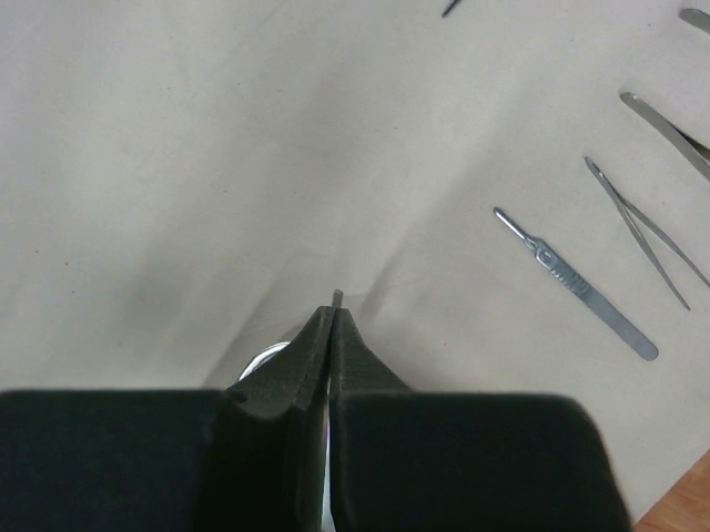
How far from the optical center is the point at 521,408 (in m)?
0.033

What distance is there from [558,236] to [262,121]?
17.0cm

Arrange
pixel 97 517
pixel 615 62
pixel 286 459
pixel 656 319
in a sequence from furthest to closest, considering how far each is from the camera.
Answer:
1. pixel 656 319
2. pixel 615 62
3. pixel 286 459
4. pixel 97 517

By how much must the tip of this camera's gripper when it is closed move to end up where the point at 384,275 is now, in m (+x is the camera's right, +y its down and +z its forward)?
(0.025, -0.013, 0.092)

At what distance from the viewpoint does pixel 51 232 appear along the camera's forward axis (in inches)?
9.78

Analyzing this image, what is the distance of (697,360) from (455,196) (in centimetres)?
16.6

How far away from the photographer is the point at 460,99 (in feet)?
0.723

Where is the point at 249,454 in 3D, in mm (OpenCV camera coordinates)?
(-10, 19, 42)

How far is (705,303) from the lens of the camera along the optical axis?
23.3 cm

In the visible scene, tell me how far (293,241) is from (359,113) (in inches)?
3.03

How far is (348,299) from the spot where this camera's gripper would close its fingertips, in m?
0.096

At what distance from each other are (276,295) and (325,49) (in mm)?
134

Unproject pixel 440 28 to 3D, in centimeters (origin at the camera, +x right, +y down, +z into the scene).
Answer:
(4.4, -11.8, 21.4)

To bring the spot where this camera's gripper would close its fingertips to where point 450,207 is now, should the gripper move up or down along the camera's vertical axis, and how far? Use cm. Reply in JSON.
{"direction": "up", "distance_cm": 4.9}

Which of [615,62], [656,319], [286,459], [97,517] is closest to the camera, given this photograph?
[97,517]

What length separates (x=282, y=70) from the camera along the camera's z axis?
0.731 feet

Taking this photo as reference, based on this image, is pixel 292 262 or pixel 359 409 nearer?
pixel 359 409

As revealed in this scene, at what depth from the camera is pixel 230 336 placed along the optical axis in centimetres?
25.4

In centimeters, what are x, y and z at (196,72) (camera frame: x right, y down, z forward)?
(-8.2, -10.1, 22.6)

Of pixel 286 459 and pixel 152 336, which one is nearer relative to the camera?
pixel 286 459

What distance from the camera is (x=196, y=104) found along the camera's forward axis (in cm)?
22.9

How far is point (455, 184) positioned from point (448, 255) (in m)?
0.038

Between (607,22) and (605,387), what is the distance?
0.637 ft

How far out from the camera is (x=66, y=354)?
0.864 ft

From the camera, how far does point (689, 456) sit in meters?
0.251

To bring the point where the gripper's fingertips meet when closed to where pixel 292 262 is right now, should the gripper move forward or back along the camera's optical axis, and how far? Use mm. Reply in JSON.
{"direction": "forward", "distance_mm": 94}
